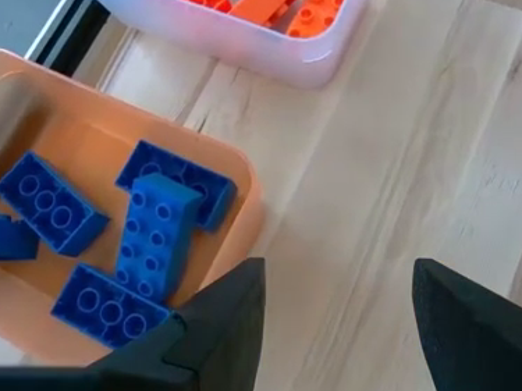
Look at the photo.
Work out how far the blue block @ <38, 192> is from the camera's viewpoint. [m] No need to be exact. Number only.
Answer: 0.27
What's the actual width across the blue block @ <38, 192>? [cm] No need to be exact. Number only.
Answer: 3
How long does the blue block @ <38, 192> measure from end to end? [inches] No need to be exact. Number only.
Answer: 3
